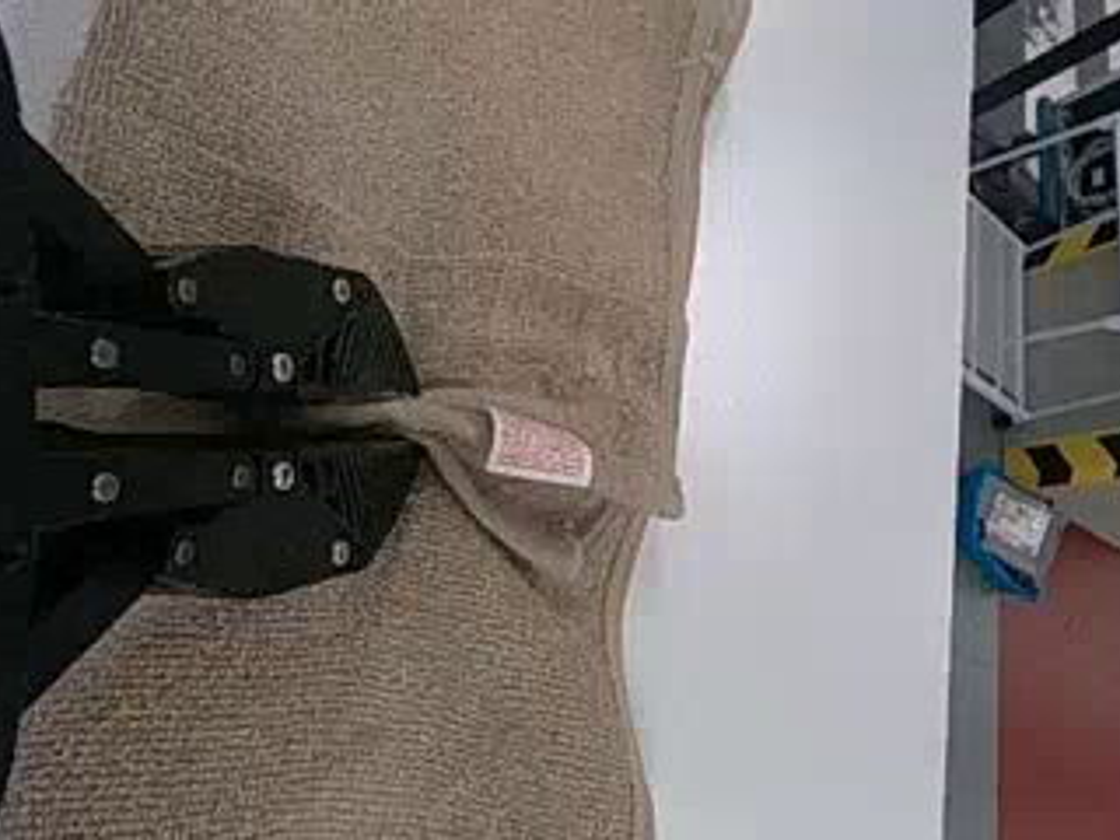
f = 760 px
The distance from the camera to the brown towel at column 442, row 145 is 21 cm.
